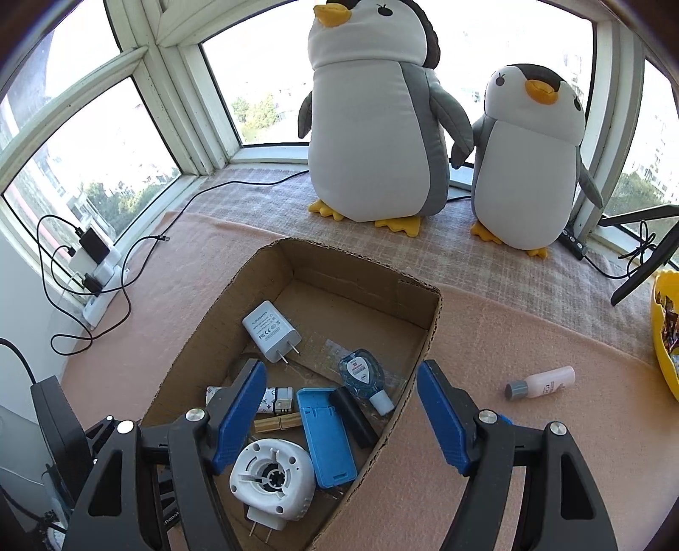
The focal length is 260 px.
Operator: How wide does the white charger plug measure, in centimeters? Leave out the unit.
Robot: 3.6
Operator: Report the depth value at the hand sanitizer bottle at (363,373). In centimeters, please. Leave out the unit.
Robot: 19.4
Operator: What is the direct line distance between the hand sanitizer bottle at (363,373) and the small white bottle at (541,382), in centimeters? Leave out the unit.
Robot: 15.5
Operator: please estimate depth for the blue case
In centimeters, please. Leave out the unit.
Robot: 17.1
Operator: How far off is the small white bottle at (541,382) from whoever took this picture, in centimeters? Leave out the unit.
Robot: 16.3
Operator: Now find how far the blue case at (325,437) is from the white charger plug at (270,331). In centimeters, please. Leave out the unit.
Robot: 10.1
